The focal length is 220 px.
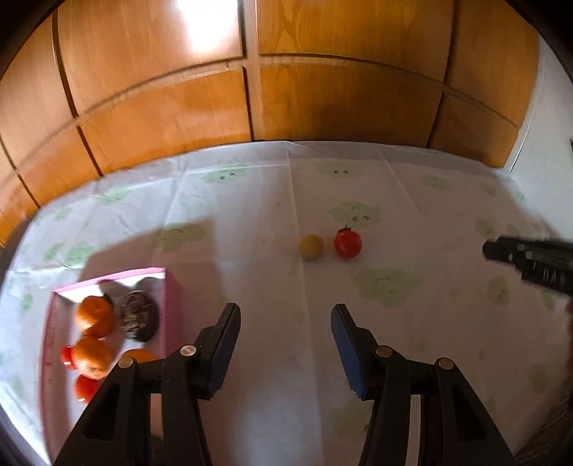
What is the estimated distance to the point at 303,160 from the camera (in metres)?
0.318

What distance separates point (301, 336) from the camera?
0.167 m

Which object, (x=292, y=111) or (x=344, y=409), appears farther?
(x=292, y=111)

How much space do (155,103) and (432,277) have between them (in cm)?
49.0

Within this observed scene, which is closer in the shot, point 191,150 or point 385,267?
point 385,267

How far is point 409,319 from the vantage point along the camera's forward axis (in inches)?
6.81

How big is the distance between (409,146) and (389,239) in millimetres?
289

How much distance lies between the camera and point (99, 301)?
0.480ft

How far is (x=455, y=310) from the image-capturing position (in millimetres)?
173

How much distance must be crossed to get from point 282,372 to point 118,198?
35.8 cm

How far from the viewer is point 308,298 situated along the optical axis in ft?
0.616

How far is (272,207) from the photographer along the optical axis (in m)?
0.256

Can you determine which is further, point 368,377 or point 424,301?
point 424,301

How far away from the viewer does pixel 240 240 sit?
8.88 inches

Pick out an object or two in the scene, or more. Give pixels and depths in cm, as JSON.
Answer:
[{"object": "tomato", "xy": [347, 244], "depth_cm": 20.3}, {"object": "yellowish fruit", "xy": [310, 247], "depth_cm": 20.4}]

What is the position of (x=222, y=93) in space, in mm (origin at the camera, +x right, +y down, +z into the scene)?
(-104, -264, 289)

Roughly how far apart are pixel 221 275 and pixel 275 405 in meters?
0.125

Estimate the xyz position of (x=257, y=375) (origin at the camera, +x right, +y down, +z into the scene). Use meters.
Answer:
(-0.021, 0.095, 0.147)
